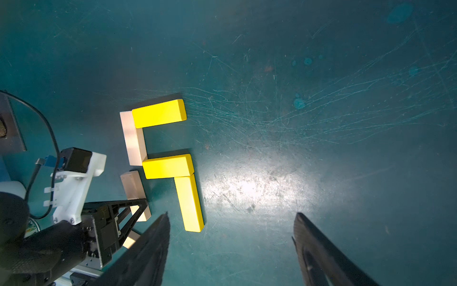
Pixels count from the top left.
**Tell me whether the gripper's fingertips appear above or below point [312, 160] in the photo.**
below

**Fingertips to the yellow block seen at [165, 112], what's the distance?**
19.1 centimeters

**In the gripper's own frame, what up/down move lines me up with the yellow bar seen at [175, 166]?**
down by 5.8 centimeters

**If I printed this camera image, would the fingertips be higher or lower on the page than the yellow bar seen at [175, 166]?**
lower

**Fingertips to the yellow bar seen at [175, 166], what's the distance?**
17.5 centimeters

